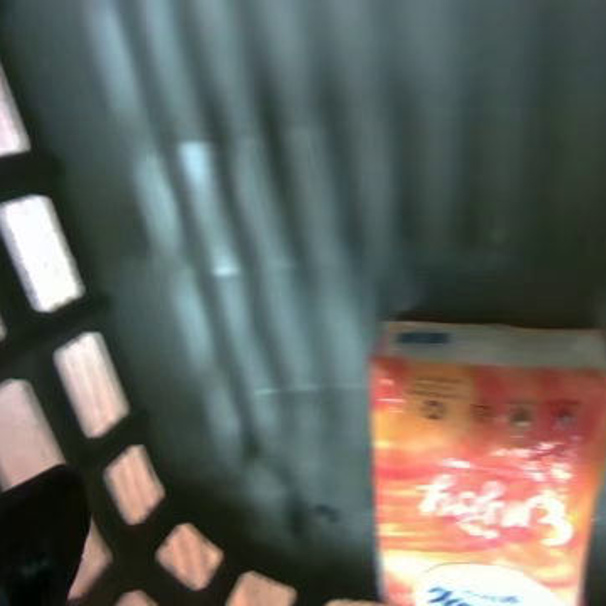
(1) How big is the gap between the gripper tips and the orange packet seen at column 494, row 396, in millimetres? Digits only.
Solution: 34
